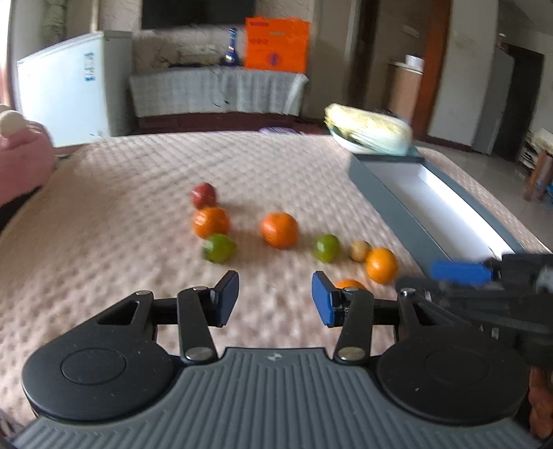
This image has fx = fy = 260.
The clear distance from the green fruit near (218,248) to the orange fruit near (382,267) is 13 centimeters.
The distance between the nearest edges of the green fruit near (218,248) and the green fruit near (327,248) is 8 centimeters.
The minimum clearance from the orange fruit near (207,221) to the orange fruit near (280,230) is 3 centimeters.
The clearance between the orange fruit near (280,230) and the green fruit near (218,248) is 3 centimeters.
